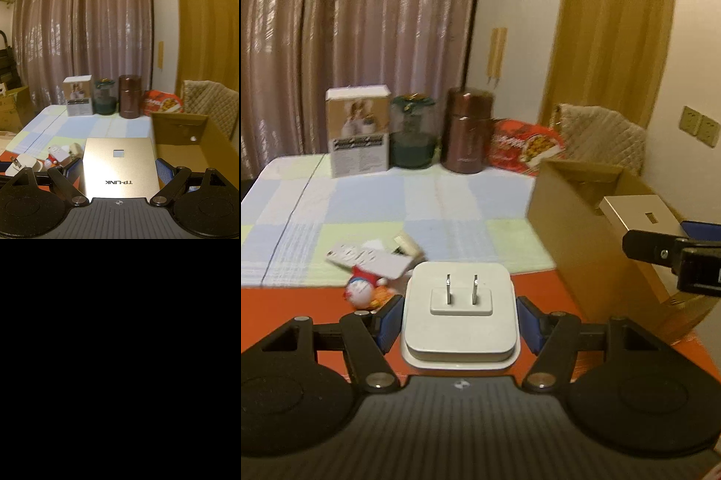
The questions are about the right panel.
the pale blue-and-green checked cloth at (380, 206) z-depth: 49 centimetres.
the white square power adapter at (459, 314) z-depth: 13 centimetres.
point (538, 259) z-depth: 45 centimetres.
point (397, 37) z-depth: 107 centimetres.
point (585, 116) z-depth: 72 centimetres.
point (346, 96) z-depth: 45 centimetres.
